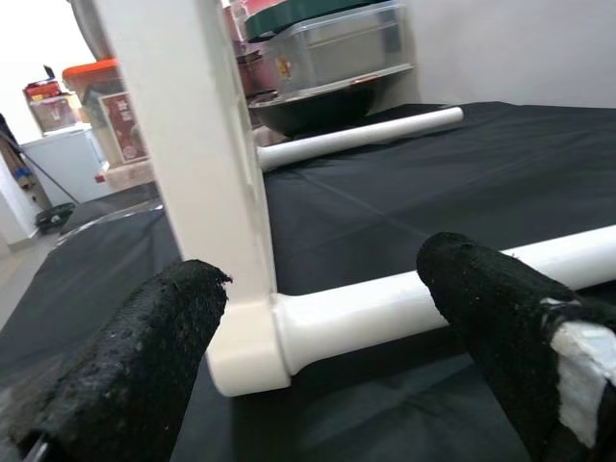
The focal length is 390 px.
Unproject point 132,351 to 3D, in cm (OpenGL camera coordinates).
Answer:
(-2.8, -1.9, -6.1)

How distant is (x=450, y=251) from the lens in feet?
0.293

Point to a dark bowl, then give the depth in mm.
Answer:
(318, 109), 906 mm

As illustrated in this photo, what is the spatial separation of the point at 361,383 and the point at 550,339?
0.153 m

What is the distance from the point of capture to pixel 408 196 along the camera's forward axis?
431 millimetres

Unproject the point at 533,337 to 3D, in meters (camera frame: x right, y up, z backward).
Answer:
(0.036, -0.018, -0.063)

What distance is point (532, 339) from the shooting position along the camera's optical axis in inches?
2.51

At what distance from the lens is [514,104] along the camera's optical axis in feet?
2.395

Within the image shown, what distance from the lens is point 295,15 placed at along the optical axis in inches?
33.22

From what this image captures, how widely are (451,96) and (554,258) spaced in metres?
0.744

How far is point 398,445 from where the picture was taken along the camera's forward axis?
0.542 ft

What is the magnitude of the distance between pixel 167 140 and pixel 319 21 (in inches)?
31.68

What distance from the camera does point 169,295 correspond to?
76 millimetres

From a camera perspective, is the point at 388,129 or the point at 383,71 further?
the point at 383,71

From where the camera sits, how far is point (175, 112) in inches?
5.62

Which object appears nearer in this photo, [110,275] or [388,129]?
[110,275]

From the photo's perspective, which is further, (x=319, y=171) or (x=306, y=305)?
(x=319, y=171)

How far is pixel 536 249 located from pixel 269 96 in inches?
36.80
